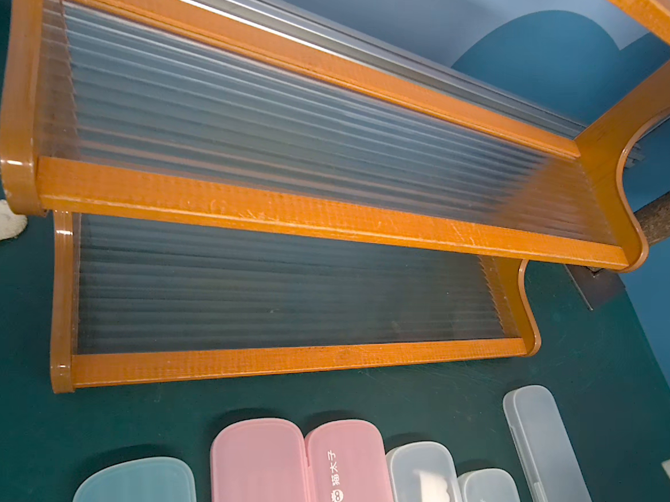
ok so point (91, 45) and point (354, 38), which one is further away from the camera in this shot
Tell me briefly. Out of point (91, 45) and point (354, 38), the one further from the camera is point (354, 38).
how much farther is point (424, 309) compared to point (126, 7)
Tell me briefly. In this image, point (424, 309) is behind point (126, 7) by roughly 7.8 inches.
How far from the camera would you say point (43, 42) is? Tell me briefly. The camera is separated from point (43, 42) by 7.0 inches.
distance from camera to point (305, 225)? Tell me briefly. Point (305, 225) has a depth from the camera of 8.5 inches.
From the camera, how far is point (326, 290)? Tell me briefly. In this image, the depth of point (326, 290) is roughly 15.0 inches.
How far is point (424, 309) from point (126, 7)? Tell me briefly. The distance separating point (424, 309) and point (126, 7) is roughly 13.6 inches.
